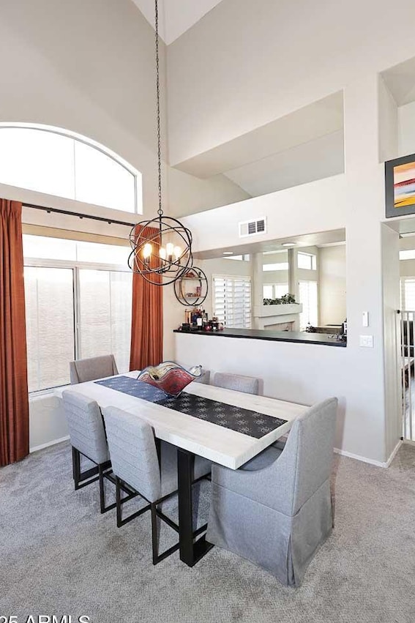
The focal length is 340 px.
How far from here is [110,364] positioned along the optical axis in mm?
3882

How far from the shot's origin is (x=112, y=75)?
14.2 feet

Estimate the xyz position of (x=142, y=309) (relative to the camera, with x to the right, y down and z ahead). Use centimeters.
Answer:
(-91, -3, 473)

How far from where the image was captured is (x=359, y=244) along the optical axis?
10.4 ft

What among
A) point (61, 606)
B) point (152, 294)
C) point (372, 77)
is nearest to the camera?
point (61, 606)

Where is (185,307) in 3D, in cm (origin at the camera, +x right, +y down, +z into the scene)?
(-36, -6, 555)

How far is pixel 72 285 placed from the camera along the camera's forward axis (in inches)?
163

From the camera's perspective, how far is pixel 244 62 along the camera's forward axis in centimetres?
409

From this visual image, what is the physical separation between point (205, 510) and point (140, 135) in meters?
4.63

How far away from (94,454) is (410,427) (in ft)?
10.1

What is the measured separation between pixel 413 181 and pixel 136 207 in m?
3.42

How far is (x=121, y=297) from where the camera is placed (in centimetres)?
468

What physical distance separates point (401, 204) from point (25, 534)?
381 centimetres

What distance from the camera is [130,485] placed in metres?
2.17

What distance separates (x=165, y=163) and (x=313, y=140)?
2211 millimetres

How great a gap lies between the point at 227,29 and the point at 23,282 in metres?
3.97

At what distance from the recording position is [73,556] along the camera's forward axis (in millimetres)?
2111

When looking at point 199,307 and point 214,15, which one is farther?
point 199,307

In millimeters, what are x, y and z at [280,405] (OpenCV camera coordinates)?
(541, 697, 2541)

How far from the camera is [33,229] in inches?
143

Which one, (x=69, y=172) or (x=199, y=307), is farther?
(x=199, y=307)

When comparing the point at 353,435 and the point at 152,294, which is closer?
the point at 353,435

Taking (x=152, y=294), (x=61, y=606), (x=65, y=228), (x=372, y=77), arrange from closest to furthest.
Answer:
(x=61, y=606) → (x=372, y=77) → (x=65, y=228) → (x=152, y=294)
